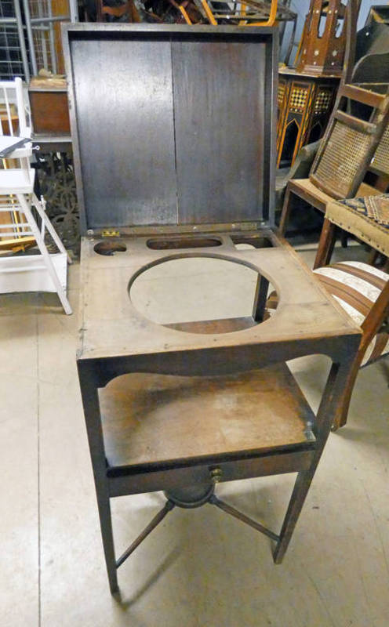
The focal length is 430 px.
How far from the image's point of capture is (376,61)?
2.47 meters

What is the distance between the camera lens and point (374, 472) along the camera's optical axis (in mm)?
1389

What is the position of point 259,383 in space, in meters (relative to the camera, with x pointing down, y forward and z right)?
(0.17, 1.03, 0.16)

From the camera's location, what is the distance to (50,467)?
1.36 meters

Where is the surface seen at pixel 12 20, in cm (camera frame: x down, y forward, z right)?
(-220, 320, -137)

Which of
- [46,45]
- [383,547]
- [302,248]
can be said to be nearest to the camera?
[383,547]

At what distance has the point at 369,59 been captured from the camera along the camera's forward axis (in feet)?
8.02

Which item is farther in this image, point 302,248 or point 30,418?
point 302,248

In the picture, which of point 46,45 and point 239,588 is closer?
point 239,588

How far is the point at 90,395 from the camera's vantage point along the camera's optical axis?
2.16ft

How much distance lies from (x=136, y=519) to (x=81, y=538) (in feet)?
0.51

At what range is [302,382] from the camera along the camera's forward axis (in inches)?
68.2

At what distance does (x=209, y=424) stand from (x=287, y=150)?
9.65ft

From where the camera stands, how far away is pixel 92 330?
0.68m

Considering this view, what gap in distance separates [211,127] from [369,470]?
116 cm

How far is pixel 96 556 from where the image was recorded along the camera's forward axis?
1143 millimetres

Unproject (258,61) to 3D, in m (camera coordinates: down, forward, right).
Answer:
(-0.60, 1.02, 0.15)

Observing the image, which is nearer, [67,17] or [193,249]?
[193,249]

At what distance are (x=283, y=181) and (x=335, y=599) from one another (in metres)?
2.40

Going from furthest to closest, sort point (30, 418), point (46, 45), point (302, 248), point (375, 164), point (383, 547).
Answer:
point (46, 45), point (302, 248), point (375, 164), point (30, 418), point (383, 547)

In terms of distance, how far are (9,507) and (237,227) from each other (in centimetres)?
103

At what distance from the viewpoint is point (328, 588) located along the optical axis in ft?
3.60

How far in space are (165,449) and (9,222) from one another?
324 centimetres
